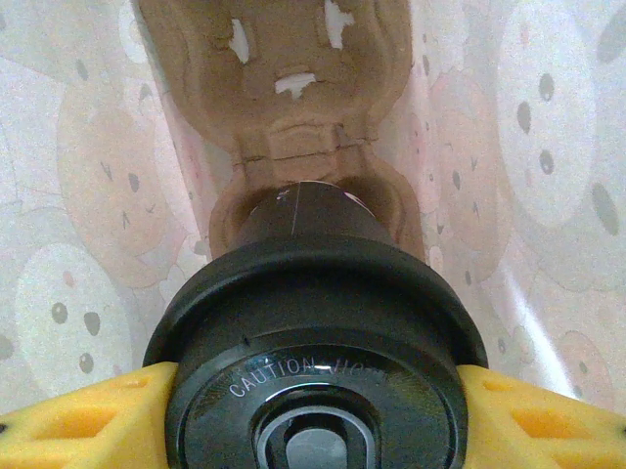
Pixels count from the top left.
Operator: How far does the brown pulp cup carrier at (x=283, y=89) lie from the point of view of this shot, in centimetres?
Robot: 17.1 centimetres.
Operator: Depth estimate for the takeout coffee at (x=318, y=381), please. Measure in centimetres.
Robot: 7.0 centimetres.
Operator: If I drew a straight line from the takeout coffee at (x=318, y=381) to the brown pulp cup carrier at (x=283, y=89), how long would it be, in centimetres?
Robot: 13.7 centimetres.
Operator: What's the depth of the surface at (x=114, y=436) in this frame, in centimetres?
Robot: 6.3 centimetres.
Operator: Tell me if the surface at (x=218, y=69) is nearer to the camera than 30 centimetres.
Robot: Yes.
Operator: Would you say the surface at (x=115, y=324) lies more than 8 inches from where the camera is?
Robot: No.
